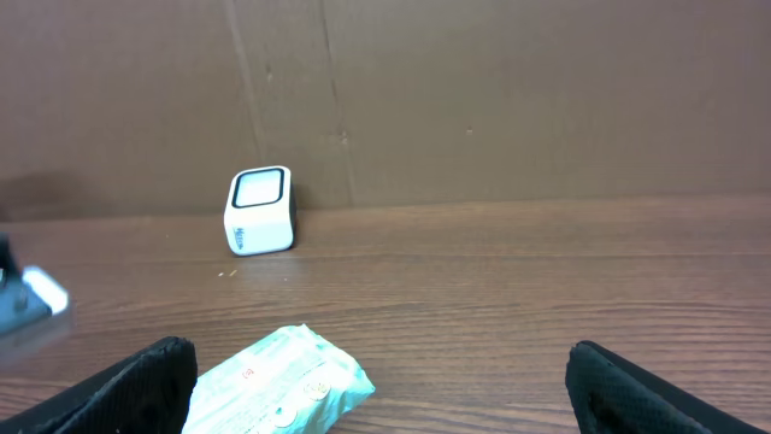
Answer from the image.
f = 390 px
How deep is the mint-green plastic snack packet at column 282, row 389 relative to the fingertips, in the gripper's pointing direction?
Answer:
~64 millimetres
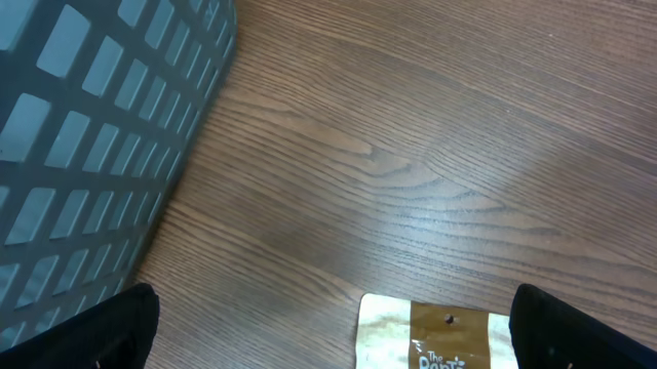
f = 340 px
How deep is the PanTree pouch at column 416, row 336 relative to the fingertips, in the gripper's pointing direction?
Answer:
~124 millimetres
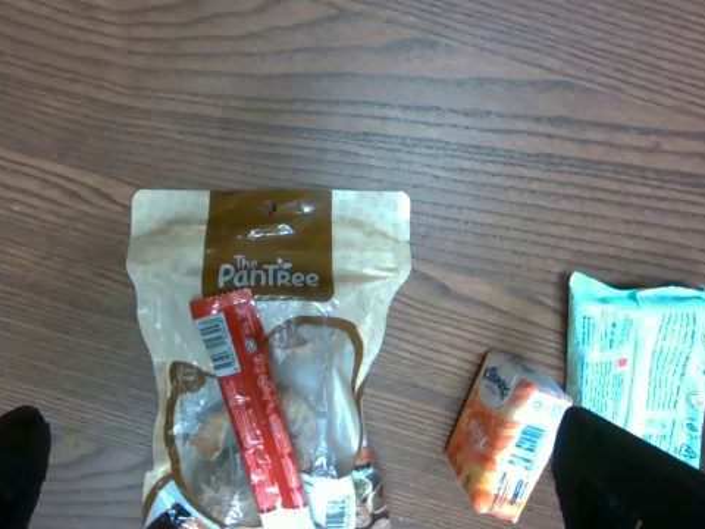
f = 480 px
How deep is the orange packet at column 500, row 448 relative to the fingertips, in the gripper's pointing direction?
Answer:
~107 millimetres
